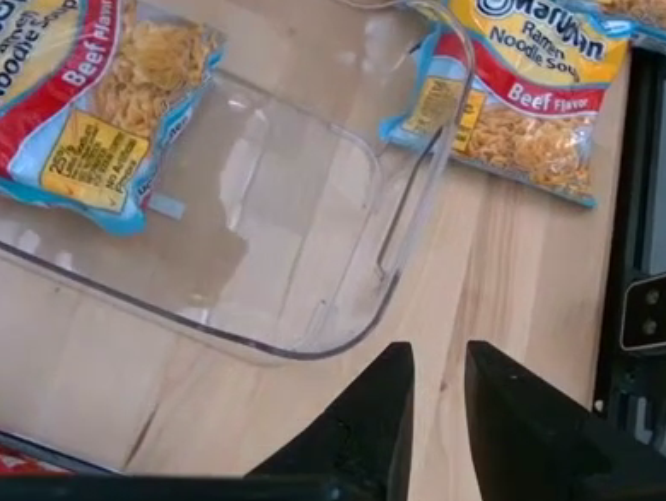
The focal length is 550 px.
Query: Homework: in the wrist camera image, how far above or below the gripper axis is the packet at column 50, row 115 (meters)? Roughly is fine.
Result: up 0.03
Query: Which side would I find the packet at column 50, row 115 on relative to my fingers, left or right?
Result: left
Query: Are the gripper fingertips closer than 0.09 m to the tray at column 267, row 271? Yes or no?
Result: No
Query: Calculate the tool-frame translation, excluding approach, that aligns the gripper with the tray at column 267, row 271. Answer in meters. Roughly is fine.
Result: left 0.07 and down 0.05
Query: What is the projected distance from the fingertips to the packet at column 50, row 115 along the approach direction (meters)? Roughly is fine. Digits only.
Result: 0.15
